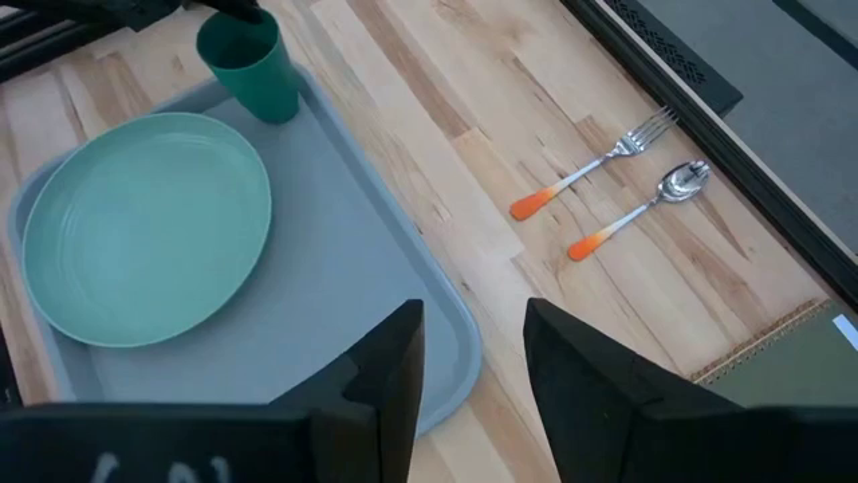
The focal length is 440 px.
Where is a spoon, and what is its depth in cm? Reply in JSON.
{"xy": [684, 181], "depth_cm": 44.6}
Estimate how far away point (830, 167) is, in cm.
137.0
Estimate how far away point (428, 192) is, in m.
0.47
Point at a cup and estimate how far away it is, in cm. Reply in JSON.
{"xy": [239, 46], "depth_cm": 45.2}
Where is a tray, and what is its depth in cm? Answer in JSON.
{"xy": [346, 262], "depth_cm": 44.5}
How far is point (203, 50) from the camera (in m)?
0.42
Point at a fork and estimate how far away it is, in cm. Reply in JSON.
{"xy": [638, 138], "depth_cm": 47.8}
